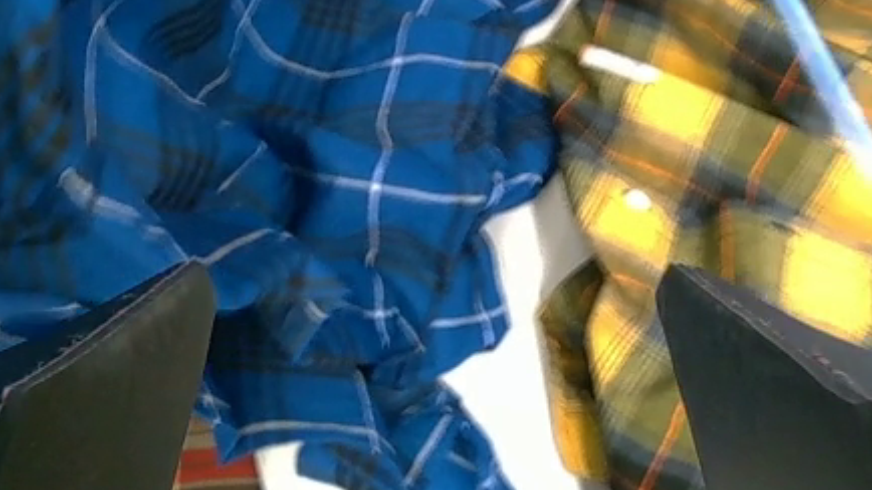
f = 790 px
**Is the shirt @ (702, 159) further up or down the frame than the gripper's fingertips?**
up

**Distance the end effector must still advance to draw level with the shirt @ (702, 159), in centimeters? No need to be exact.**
25 cm

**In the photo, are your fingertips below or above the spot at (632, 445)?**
above

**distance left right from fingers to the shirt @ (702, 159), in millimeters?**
right: 158 mm

